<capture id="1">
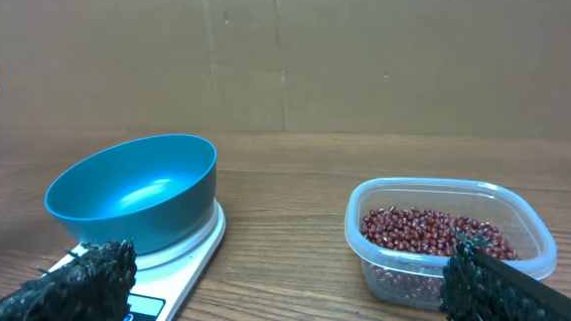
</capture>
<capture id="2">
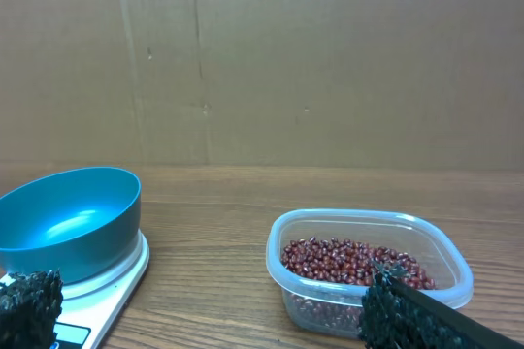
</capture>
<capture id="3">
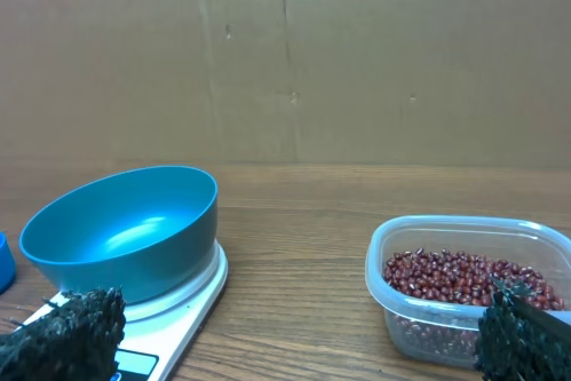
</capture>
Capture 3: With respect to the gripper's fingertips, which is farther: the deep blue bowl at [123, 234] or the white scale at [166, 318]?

the deep blue bowl

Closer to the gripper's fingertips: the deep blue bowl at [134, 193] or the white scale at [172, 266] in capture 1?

the white scale

